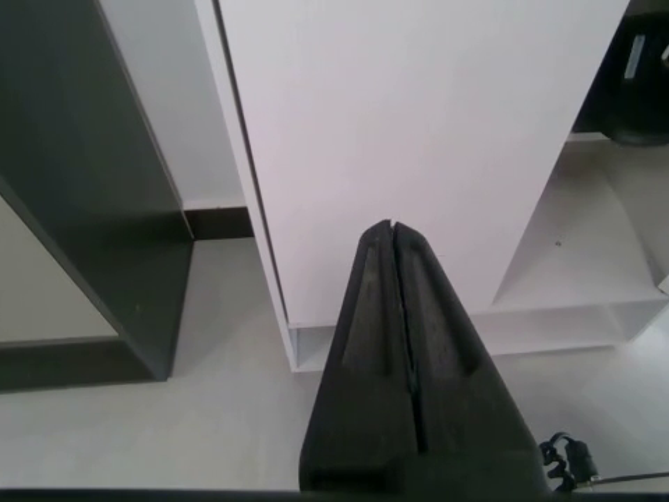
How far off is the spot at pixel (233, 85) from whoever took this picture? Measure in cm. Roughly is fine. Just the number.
29

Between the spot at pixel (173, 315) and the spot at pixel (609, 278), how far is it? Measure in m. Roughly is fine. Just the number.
0.56

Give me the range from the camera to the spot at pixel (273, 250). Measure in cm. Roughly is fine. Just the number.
41

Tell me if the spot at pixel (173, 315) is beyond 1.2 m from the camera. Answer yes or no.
no

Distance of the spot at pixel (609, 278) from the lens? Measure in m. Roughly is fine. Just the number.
0.51

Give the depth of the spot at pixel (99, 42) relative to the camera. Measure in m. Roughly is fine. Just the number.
0.49

